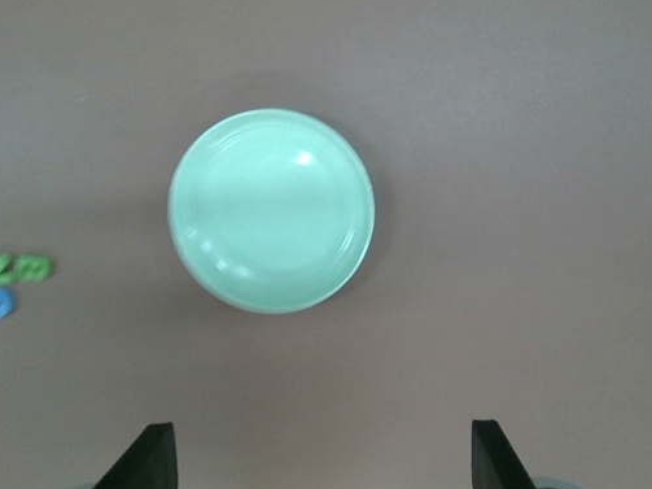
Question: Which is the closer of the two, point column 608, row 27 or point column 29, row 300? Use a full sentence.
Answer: Looking at point column 608, row 27 and point column 29, row 300, what sits nearer the lens is point column 608, row 27.

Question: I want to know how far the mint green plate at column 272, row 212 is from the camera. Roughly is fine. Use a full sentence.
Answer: Along the camera's viewing axis, the mint green plate at column 272, row 212 is 20 inches out.

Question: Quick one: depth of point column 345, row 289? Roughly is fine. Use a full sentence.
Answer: Point column 345, row 289 has a depth from the camera of 21 inches.

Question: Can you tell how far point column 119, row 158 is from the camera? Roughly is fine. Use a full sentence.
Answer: Point column 119, row 158 is at a depth of 20 inches.

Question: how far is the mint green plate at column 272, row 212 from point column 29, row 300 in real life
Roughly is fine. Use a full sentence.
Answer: The direct distance between point column 29, row 300 and the mint green plate at column 272, row 212 works out to 11 inches.

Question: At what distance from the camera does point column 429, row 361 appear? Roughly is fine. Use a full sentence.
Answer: From the lens, point column 429, row 361 is about 21 inches away.

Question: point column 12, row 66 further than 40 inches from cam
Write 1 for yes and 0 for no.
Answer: 0

